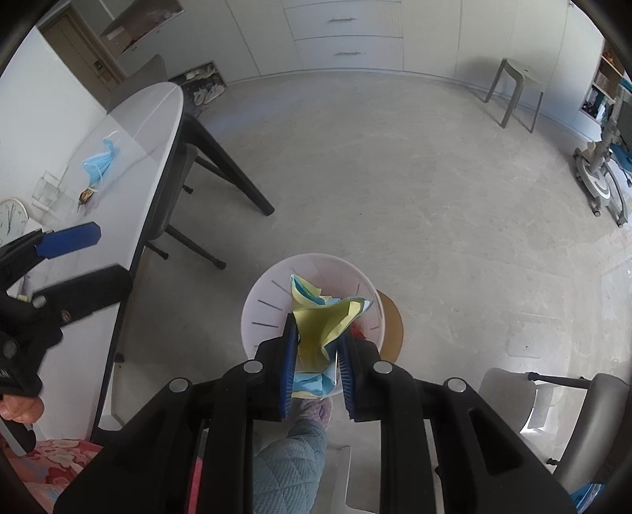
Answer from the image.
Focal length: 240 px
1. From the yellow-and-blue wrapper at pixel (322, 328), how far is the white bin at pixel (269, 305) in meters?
About 0.401 m.
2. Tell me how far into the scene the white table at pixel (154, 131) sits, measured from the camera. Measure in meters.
Close to 0.350 m.
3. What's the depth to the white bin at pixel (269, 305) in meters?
The camera is 0.484 m from the white bin at pixel (269, 305).
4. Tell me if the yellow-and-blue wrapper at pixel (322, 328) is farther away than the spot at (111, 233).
nope
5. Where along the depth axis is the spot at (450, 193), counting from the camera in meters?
Looks like 0.975 m.
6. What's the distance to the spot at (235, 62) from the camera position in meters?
1.486 m from the camera.
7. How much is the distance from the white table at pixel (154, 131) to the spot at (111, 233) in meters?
Around 0.225 m, point to point.
